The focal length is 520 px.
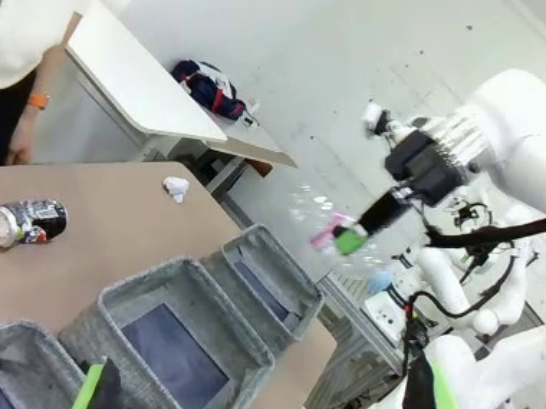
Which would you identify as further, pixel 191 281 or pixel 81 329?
pixel 191 281

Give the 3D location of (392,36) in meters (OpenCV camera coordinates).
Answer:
(0.895, -1.245, 3.667)

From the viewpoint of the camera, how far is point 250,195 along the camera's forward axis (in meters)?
4.047

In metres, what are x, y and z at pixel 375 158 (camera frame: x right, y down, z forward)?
(0.751, -0.338, 3.754)

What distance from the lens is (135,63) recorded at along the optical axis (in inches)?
66.03

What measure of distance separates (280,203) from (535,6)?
7.879 ft

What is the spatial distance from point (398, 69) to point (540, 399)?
106.19 inches

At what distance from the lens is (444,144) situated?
2.032 ft

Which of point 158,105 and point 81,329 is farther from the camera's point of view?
point 158,105

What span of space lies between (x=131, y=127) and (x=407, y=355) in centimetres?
139.4

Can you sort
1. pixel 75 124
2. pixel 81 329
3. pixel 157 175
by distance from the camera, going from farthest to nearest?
pixel 75 124 > pixel 157 175 > pixel 81 329

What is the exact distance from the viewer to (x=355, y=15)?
373.4cm

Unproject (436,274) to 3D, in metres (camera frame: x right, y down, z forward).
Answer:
(0.655, 0.274, 2.007)

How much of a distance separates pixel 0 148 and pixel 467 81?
3383 millimetres

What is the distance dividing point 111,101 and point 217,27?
5.967ft

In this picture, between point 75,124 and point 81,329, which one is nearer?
point 81,329

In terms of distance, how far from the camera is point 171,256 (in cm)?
92.7

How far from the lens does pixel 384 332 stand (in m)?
2.036

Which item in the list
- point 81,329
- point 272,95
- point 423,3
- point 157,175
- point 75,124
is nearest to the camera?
point 81,329

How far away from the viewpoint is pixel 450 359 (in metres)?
0.880

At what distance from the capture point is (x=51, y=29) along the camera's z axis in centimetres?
72.1

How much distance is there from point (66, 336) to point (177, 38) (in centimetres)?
242.6

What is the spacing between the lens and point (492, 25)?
343.5cm
